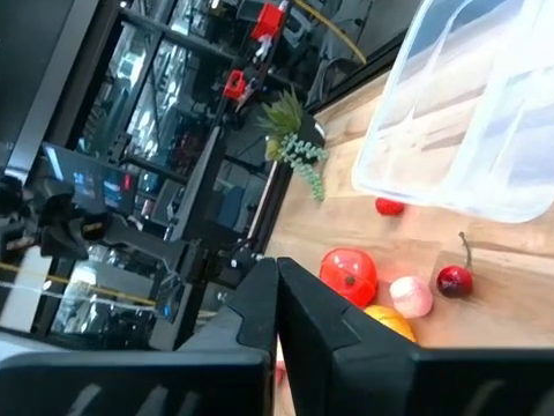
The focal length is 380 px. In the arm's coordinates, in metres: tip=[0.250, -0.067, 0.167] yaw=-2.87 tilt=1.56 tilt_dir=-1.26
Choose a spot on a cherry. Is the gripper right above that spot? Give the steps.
Cherry: at (456, 276)
Where the gripper would land: right of the picture
Error right in the picture: about -0.023 m
Error up in the picture: about 0.130 m
Picture right, in the arm's axes = (cos(yaw), sin(yaw)) = (cos(-2.87), sin(-2.87)) = (-0.963, -0.268)
Picture up, in the arm's axes = (-sin(yaw), cos(yaw)) = (0.268, -0.963)
Move = error right * picture right + error up * picture up = -0.023 * (-0.963, -0.268) + 0.130 * (0.268, -0.963) = (0.057, -0.119) m
Target = tip + move = (0.250, -0.067) + (0.057, -0.119) = (0.307, -0.186) m
Distance to move = sqrt(0.057^2 + (-0.119)^2) = 0.132 m
Lined up (within 0.02 m)? 0.132 >= 0.02, so no
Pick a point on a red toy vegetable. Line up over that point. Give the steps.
Red toy vegetable: at (383, 208)
Where the gripper would land: right of the picture
Error right in the picture: about -0.028 m
Error up in the picture: about 0.256 m
Picture right, in the arm's axes = (cos(yaw), sin(yaw)) = (cos(-2.87), sin(-2.87)) = (-0.963, -0.268)
Picture up, in the arm's axes = (-sin(yaw), cos(yaw)) = (0.268, -0.963)
Move = error right * picture right + error up * picture up = -0.028 * (-0.963, -0.268) + 0.256 * (0.268, -0.963) = (0.096, -0.239) m
Target = tip + move = (0.250, -0.067) + (0.096, -0.239) = (0.346, -0.306) m
Distance to move = sqrt(0.096^2 + (-0.239)^2) = 0.258 m
Lined up before moving (within 0.02 m)? 0.258 >= 0.02, so no
